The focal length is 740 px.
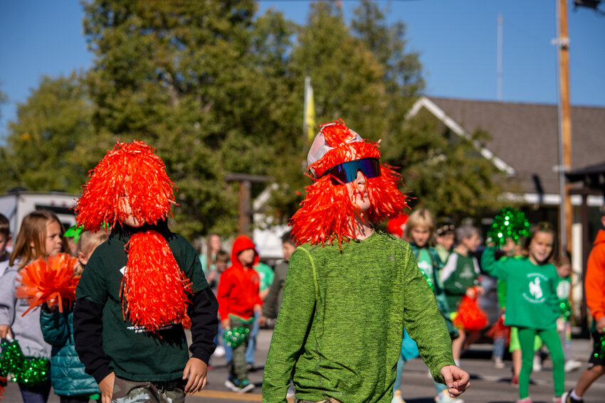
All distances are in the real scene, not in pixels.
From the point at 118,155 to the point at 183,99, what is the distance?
26388 millimetres

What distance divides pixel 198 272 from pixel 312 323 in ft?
3.10

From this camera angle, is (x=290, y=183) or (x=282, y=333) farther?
(x=290, y=183)

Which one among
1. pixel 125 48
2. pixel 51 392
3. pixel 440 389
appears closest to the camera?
pixel 440 389

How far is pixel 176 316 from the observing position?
3.54 m

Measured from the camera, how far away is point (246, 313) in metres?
8.87

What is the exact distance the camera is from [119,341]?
3.43 meters

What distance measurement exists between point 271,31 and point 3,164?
26384mm

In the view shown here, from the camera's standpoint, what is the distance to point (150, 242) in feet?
11.6

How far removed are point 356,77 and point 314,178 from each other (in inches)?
1212

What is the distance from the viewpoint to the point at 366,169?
3.10 m

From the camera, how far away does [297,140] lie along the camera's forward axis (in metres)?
31.0

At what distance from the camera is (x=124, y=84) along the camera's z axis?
30.1 metres

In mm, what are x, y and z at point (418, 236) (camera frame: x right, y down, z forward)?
(1098, 331, 6992)

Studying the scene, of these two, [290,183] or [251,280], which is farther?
[290,183]

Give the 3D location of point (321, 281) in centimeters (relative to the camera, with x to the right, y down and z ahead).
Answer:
(8, 32, 294)

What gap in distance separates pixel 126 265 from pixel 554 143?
25.7 metres

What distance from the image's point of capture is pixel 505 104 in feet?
98.2

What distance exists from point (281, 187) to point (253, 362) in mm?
8850

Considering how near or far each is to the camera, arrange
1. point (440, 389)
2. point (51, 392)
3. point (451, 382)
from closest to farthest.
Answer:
1. point (451, 382)
2. point (440, 389)
3. point (51, 392)

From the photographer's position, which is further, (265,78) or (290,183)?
(265,78)

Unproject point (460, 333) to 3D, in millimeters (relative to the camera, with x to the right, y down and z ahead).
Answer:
(1904, 1599, 8898)

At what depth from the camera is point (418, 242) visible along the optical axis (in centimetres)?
704
